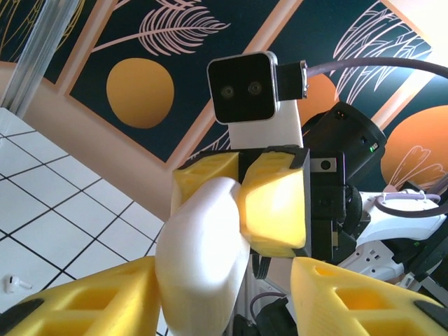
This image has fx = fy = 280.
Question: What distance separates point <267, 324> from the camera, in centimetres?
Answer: approx. 46.5 cm

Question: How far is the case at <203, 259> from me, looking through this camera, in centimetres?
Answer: approx. 7.8 cm

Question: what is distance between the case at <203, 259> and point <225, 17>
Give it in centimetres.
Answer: approx. 68.4 cm

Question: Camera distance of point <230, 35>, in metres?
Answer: approx. 0.655 m

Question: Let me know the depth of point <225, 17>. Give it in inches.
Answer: approx. 25.4 in

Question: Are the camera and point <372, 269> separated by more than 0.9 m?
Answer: no

